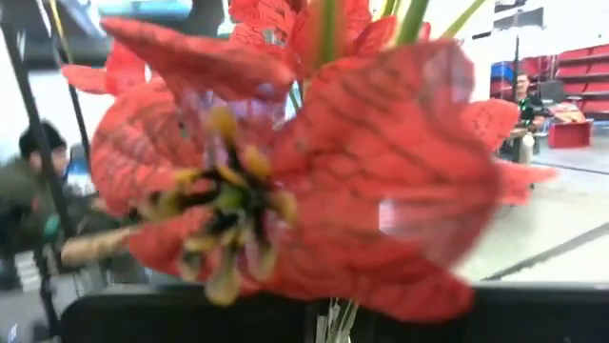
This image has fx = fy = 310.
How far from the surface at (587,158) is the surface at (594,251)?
253.1 centimetres
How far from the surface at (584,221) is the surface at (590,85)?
324.0 centimetres
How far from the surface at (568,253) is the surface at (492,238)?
49.0 centimetres
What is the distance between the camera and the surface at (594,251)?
227.1 centimetres
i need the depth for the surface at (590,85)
464.3 centimetres
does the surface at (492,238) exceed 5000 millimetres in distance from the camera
no
